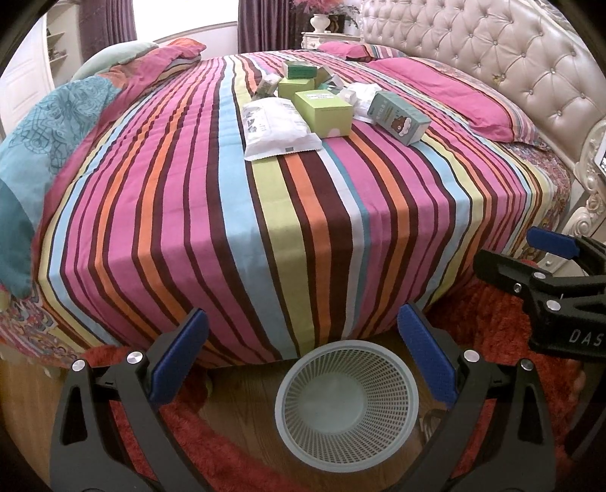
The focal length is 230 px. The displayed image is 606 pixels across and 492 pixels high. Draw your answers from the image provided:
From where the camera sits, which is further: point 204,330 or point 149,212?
point 149,212

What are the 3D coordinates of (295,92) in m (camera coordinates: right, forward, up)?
(-0.013, 0.319, 0.251)

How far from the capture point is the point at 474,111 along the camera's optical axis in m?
0.421

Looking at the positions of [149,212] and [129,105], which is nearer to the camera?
[149,212]

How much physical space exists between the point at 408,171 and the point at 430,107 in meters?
0.372

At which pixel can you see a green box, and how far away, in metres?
(324, 112), 0.258 metres

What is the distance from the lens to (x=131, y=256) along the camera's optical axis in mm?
183

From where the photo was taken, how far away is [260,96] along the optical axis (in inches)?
12.15

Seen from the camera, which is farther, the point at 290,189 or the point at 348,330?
the point at 348,330

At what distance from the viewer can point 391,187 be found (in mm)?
239

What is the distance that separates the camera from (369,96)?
1.070 ft

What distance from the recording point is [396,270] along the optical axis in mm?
280

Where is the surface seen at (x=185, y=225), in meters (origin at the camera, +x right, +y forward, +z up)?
(-0.112, 0.203, 0.020)

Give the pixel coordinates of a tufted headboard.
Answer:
(511,49)

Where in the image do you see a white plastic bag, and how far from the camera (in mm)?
(275,127), 241 mm

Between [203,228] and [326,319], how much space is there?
0.208 meters

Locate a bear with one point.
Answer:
(401, 120)

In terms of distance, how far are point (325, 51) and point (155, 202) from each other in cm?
146.5

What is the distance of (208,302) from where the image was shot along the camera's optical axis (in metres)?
0.231

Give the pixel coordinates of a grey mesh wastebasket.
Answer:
(347, 433)

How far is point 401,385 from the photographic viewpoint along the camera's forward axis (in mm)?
350

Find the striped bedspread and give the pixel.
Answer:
[265, 227]

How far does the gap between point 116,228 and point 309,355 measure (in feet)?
1.133
